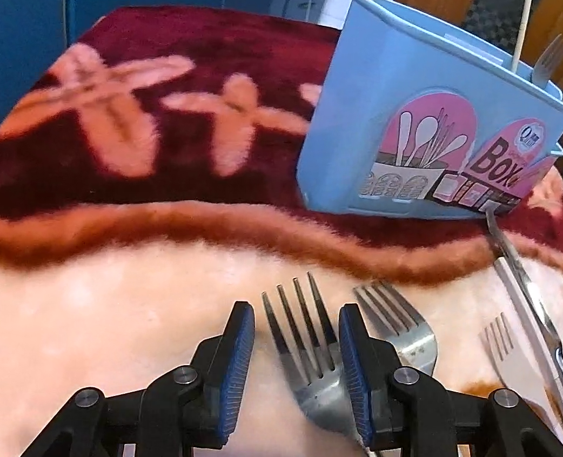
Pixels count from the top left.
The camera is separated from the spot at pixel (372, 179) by 17 centimeters.
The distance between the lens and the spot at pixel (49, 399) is 9 centimeters.
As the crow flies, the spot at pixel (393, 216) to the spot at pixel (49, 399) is 19 centimeters.
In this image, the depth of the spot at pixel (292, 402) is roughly 11 centimeters.
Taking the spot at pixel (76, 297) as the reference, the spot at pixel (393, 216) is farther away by 7 centimeters.
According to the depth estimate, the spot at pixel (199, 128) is 20 centimeters from the camera.
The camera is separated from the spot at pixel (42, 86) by 18 centimeters.
